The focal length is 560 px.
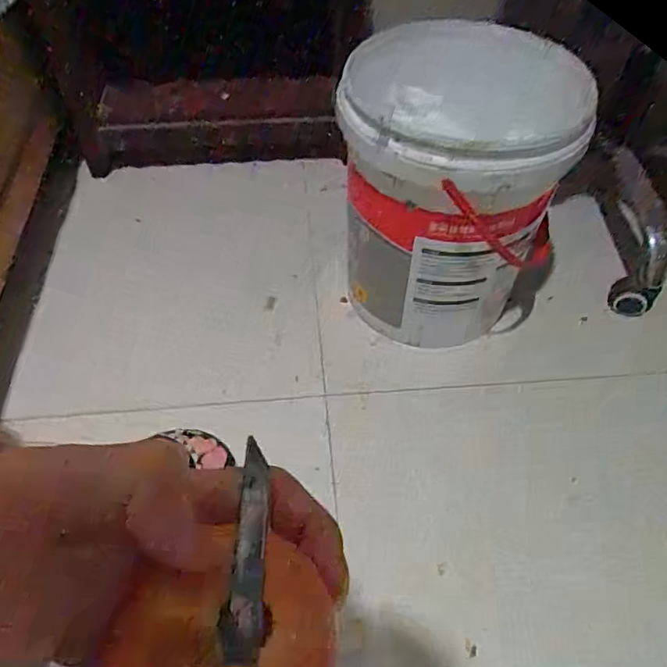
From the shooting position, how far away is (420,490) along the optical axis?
74.8 cm

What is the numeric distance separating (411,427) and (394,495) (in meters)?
0.098

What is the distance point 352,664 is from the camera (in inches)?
23.97

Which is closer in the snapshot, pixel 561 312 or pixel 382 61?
pixel 382 61

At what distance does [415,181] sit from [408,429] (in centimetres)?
34.1

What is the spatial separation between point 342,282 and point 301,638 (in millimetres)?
727

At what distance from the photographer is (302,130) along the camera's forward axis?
736 mm

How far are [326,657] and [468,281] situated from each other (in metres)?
0.642

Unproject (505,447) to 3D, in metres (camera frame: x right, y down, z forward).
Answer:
(0.235, 0.156, 0.761)

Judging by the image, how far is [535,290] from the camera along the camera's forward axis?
921mm

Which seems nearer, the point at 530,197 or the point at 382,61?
the point at 530,197

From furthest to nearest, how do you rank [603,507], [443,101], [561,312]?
[561,312] → [443,101] → [603,507]

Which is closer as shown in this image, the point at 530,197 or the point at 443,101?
the point at 530,197

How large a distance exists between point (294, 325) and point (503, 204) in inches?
17.49

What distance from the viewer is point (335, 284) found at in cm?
88.2

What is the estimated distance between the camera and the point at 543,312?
0.939 metres

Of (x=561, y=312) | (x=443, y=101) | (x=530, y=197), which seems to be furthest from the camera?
(x=561, y=312)

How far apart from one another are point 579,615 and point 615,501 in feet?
0.510

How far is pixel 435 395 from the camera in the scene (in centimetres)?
80.4

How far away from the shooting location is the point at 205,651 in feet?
0.539

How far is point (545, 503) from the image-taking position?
0.720 meters

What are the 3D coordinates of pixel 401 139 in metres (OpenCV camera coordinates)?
(0.074, -0.211, 0.607)

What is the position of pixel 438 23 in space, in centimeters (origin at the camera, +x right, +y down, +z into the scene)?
(12.7, -37.6, 67.6)
